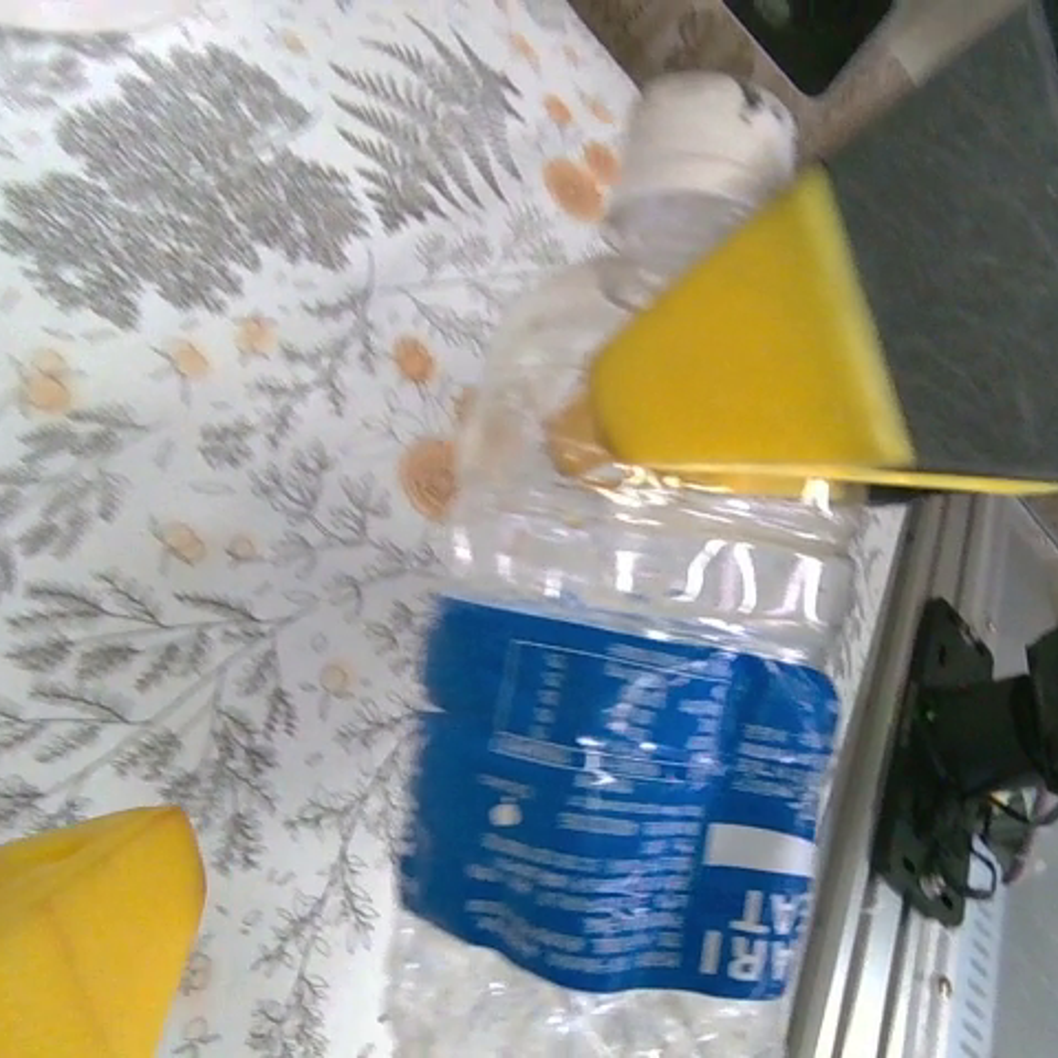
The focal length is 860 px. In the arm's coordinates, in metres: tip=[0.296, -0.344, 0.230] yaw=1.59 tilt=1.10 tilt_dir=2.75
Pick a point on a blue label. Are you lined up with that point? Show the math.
Blue label: at (616, 772)
Spot straight below the gripper: (502, 870)
Error right in the picture ≈ 0.008 m
Error up in the picture ≈ 0.012 m
Picture right, in the arm's axes = (cos(yaw), sin(yaw)) = (cos(1.59), sin(1.59)) = (-0.019, 1.000)
Picture up, in the arm's axes = (-sin(yaw), cos(yaw)) = (-1.000, -0.019)
Move = error right · picture right + error up · picture up = 0.008 · (-0.019, 1.000) + 0.012 · (-1.000, -0.019) = (-0.012, 0.008) m
Target = tip + move = (0.296, -0.344) + (-0.012, 0.008) = (0.284, -0.336) m
Distance to move = √((-0.012)² + 0.008²) = 0.014 m
Lined up (within 0.02 m)? 0.014 < 0.02, so yes
